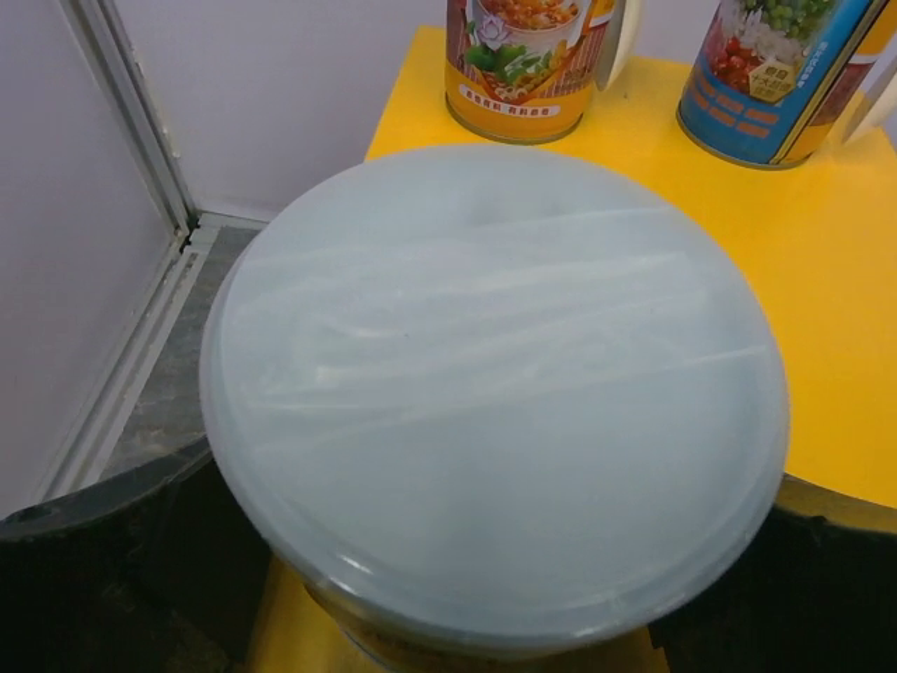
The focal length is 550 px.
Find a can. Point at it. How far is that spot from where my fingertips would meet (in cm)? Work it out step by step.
Where the fingertips would meet: at (448, 406), depth ≈ 14.9 cm
Can: at (779, 69), depth ≈ 20.5 cm
Ahead = object depth − fingertip depth = 20.5 − 14.9 = 5.6 cm
Right of the fingertips ≈ 12.5 cm
Down from the fingertips ≈ -12.0 cm
Total distance = √(ahead² + right² + down²) = √(5.6² + 12.5² + (-12.0)²) = 18.2 cm
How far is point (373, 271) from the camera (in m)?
0.068
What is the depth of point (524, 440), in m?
0.059
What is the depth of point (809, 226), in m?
0.218
